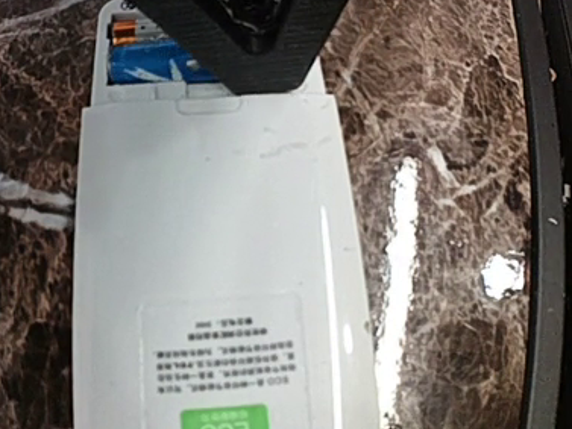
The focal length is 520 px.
ok so point column 407, row 278 and point column 242, row 328, which one is further away from the camera in this shot
Answer:
Point column 407, row 278
Find the distance between point column 524, row 413 and the camera. Roughly is fine.
Answer:
4 inches
What's the camera's distance to point column 411, row 394? Roughly is fine.
Answer:
4 inches
How much is the distance from point column 407, row 278 to point column 41, row 272? Roughly is fine.
Answer:
3 inches
Find the depth of point column 418, row 220. Roughly is fine.
Answer:
5 inches
Point column 242, row 328 from point column 524, row 413, distance? Roughly is fine.
Answer:
3 inches
